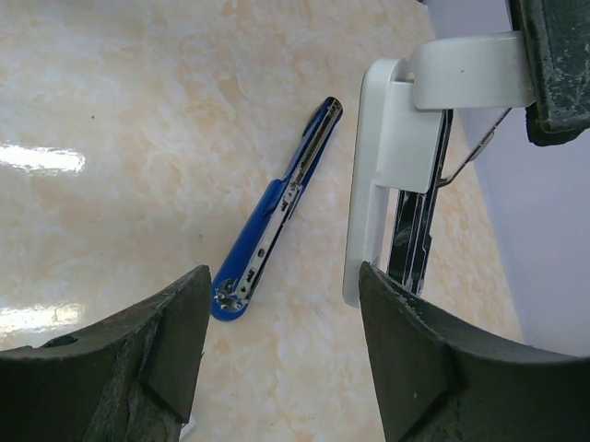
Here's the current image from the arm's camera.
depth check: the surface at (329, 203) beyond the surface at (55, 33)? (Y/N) Y
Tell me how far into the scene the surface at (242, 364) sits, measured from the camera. It's 30.7 cm away.
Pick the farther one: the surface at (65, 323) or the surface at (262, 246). The surface at (262, 246), by depth.
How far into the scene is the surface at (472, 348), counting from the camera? It's about 7.0 cm away.
